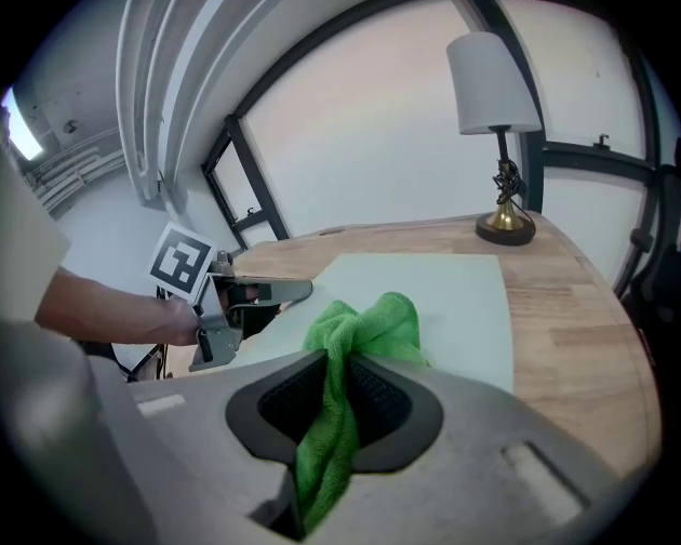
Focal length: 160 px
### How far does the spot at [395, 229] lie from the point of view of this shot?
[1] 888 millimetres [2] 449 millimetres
[2]

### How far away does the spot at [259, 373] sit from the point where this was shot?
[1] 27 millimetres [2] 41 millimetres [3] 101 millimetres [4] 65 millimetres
[4]

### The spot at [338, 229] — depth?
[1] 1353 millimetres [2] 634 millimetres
[2]

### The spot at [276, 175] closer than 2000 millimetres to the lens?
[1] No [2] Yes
[2]

